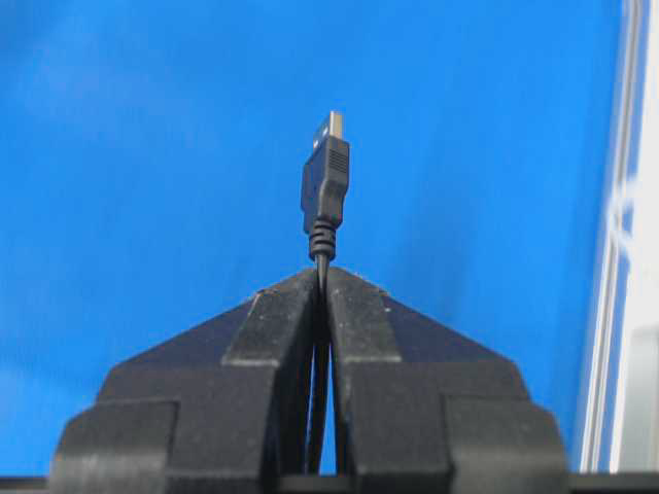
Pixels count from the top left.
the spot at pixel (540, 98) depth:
0.273 meters
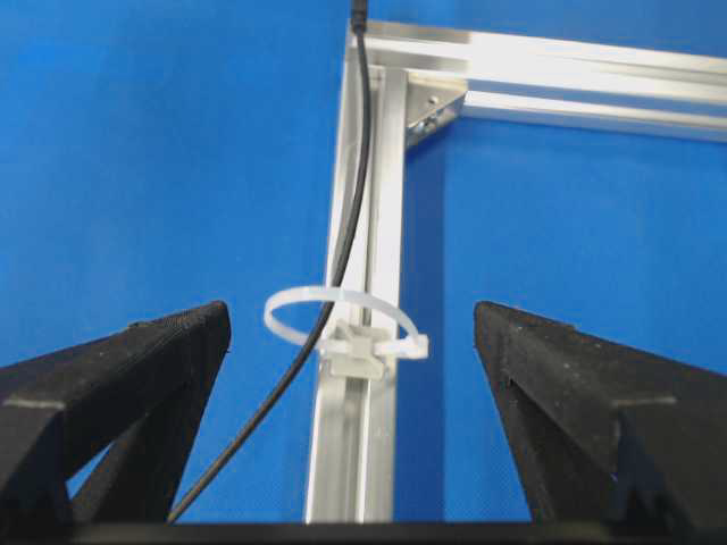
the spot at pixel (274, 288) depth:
0.312 meters
